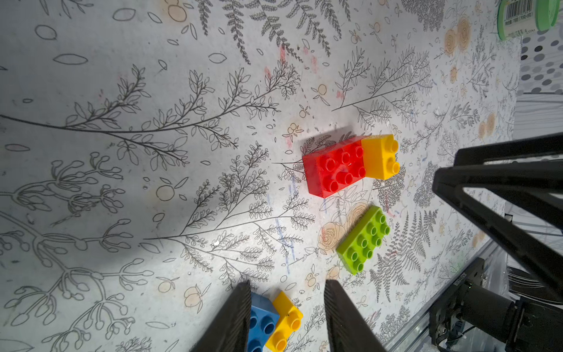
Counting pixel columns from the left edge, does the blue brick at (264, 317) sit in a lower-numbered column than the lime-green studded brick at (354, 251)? yes
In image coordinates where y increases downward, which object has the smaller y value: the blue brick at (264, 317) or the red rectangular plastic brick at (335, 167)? the red rectangular plastic brick
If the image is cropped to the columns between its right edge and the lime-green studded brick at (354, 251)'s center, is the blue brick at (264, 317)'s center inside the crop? no
